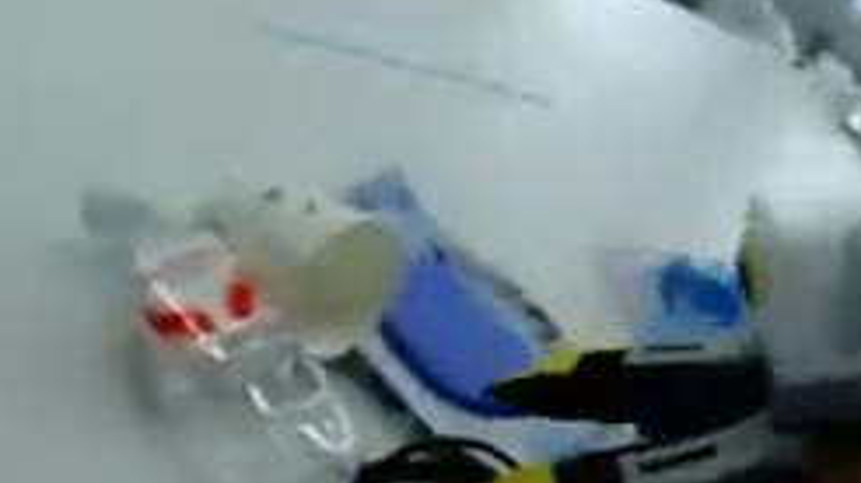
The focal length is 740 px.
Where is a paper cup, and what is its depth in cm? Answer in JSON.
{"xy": [320, 257], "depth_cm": 29.8}
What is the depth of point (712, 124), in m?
0.846
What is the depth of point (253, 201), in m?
0.320
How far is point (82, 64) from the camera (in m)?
0.438
